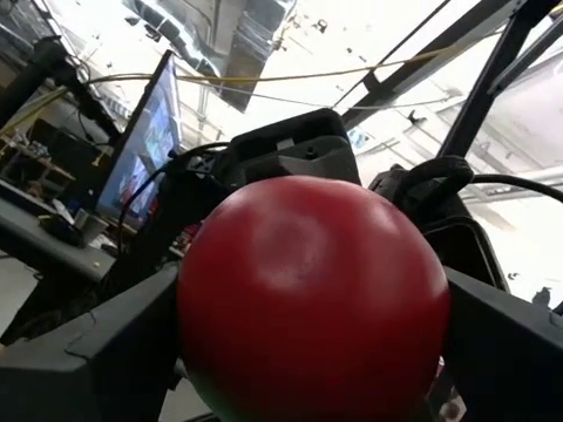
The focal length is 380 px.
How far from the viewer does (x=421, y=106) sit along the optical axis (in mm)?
3281

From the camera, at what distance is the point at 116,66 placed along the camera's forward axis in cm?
399.6

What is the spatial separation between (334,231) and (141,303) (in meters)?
0.043

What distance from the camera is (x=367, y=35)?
10.141 ft

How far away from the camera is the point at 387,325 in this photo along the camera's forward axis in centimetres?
7.7

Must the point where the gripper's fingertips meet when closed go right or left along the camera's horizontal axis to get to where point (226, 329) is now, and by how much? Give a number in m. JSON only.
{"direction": "left", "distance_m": 0.019}

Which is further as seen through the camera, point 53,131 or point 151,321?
point 53,131

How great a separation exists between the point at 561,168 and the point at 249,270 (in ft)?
11.114

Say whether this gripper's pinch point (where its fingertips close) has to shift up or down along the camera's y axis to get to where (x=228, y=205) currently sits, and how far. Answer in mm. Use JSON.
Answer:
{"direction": "up", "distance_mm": 21}

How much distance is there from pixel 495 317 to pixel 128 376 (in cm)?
7.3

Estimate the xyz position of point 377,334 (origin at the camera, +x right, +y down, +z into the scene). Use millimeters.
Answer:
(19, 25, 76)

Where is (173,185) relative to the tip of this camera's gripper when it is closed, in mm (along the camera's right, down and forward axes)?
(-149, -53, 383)

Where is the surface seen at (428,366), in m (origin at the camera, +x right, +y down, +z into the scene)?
(0.032, 0.034, 0.083)

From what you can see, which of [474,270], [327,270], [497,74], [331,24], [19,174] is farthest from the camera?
[19,174]

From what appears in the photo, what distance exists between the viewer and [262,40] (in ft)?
10.977

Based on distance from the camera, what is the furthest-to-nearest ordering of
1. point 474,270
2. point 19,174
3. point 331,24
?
point 19,174
point 331,24
point 474,270

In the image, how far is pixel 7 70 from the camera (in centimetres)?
417.8

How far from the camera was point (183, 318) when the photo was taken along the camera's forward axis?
0.086 metres

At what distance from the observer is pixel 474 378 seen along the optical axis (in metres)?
0.084

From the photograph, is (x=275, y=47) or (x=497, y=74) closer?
(x=497, y=74)

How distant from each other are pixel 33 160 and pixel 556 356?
230.82 inches

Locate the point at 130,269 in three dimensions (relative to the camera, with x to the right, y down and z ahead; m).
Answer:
(-0.205, 0.079, 0.510)

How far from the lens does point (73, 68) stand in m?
0.914

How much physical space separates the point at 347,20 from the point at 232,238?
11.059 feet

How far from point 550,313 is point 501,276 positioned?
10.5cm

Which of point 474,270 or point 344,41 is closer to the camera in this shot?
point 474,270

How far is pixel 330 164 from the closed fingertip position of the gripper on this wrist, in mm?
68
